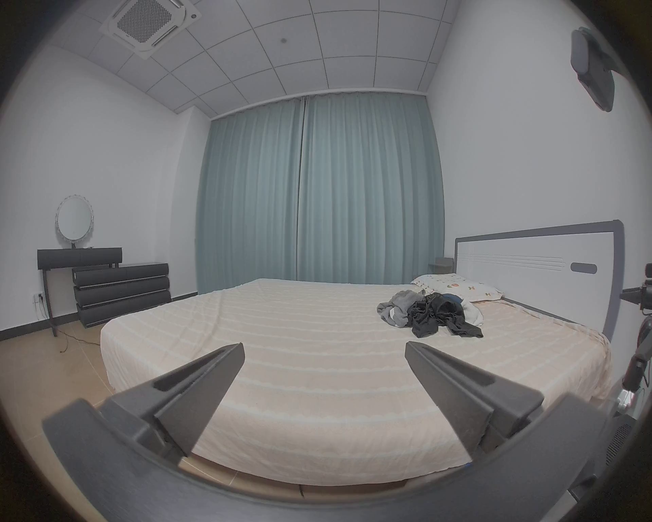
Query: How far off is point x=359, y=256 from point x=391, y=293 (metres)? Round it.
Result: 0.72 m
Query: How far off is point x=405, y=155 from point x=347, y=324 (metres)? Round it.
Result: 2.03 m
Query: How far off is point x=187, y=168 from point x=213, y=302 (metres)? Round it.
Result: 2.31 m
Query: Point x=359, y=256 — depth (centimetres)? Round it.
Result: 189 cm
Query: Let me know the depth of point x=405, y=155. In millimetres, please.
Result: 1772 mm
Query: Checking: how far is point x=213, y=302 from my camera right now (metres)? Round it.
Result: 0.87 m
